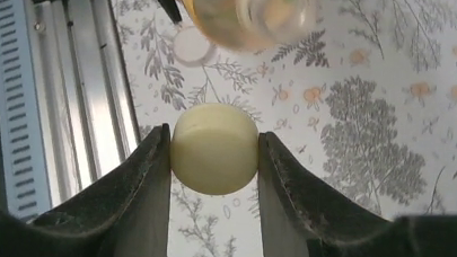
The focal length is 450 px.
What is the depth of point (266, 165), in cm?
13.0
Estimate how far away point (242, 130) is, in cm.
14.1
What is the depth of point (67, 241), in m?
0.033
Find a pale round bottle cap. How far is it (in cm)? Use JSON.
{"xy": [213, 149], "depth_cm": 12.3}
